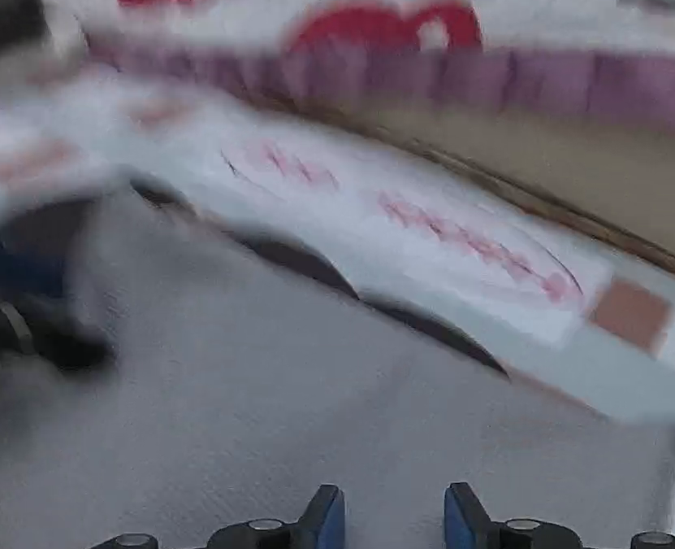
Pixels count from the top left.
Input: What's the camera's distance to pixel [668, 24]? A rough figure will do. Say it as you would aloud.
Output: Thirty-one centimetres.
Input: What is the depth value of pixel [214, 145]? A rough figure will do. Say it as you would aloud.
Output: Forty-seven centimetres.
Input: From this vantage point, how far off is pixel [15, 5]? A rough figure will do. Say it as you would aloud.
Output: Fifty-six centimetres.
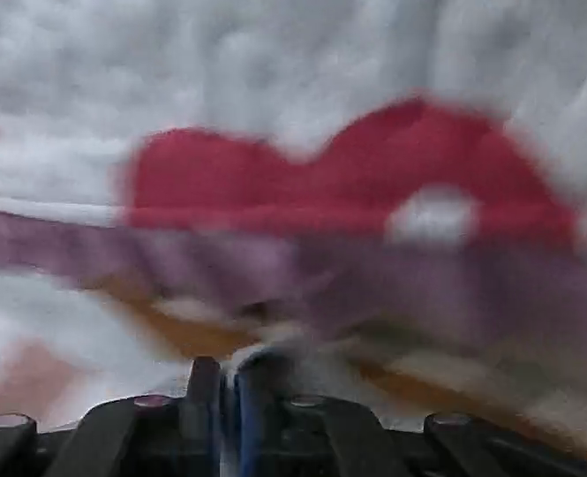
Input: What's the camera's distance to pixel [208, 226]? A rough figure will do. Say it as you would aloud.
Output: Twenty-three centimetres.
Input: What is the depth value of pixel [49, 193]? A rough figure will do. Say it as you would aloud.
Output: Thirty-two centimetres.
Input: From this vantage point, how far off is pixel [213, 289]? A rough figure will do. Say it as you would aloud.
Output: Twenty-seven centimetres.
